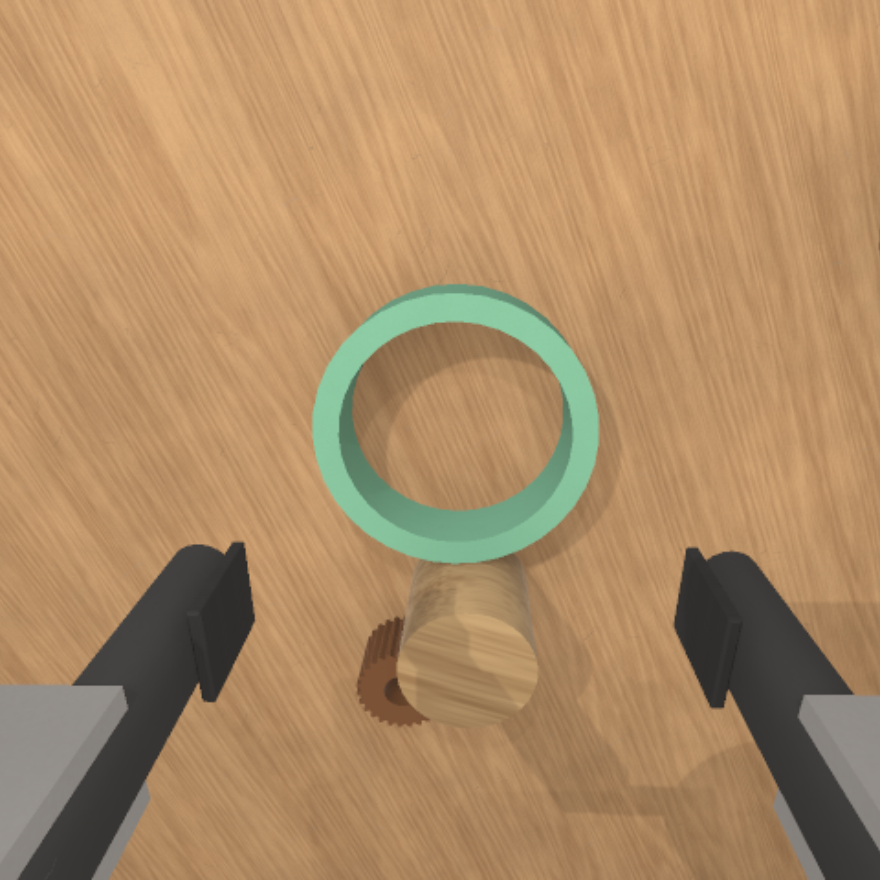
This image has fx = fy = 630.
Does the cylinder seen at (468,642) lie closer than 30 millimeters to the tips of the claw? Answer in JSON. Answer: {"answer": false}
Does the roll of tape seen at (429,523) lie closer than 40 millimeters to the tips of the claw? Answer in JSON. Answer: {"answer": false}
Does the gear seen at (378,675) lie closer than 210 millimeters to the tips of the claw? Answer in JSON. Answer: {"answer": true}
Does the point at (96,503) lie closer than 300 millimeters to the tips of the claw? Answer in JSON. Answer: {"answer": true}
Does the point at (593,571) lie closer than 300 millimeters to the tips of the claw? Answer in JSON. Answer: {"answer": true}
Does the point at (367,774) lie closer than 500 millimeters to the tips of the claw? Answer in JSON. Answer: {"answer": true}
